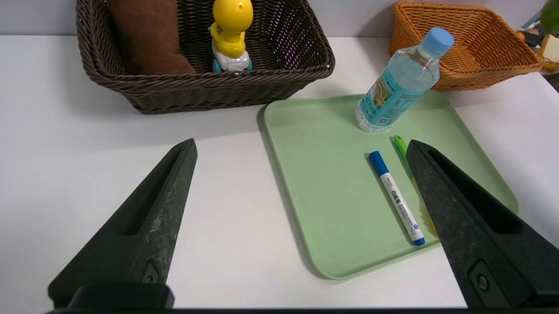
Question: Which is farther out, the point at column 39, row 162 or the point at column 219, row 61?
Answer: the point at column 219, row 61

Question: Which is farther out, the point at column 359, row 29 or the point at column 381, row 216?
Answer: the point at column 359, row 29

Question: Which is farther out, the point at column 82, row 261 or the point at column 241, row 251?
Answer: the point at column 241, row 251

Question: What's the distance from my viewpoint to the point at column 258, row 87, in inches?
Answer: roughly 15.0 inches

